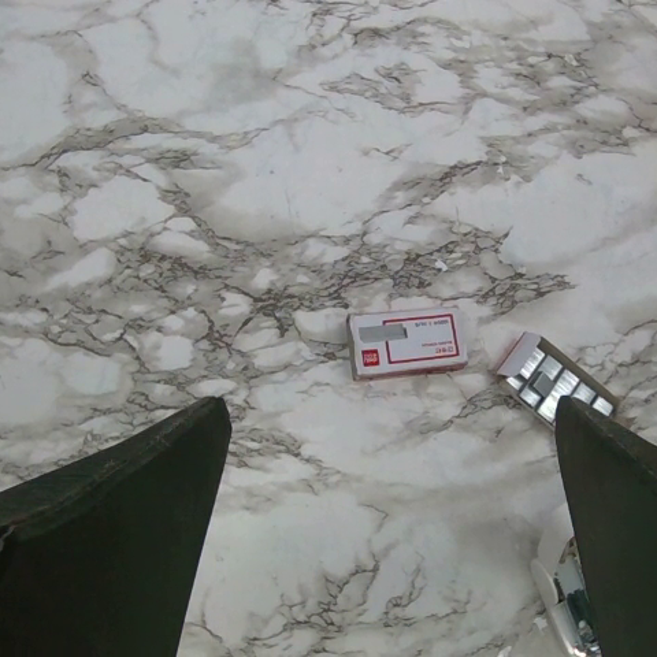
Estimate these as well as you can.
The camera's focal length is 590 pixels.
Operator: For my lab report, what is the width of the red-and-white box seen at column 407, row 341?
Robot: 4 centimetres
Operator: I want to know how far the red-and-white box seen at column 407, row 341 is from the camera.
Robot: 35 centimetres
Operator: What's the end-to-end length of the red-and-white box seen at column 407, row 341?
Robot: 7 centimetres
